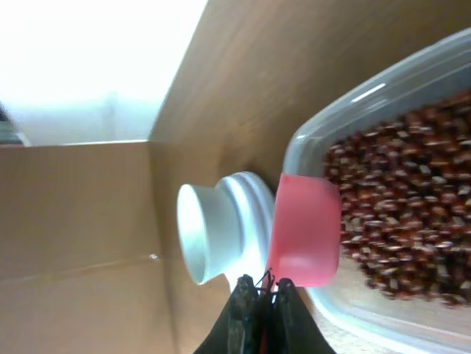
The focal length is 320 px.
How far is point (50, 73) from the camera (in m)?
0.646
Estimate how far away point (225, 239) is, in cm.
34.7
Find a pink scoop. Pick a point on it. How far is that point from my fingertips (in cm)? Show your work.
Where the fingertips would meet: at (271, 293), depth: about 9.5 cm
Pink scoop: at (304, 254), depth: about 10.8 cm
Forward = object depth - fingertip depth = 10.8 - 9.5 = 1.3 cm
Right of the fingertips: about 1.1 cm
Down from the fingertips: about -0.9 cm
Total distance = sqrt(forward^2 + right^2 + down^2) = sqrt(1.3^2 + 1.1^2 + (-0.9)^2) = 1.9 cm
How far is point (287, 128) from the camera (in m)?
0.342
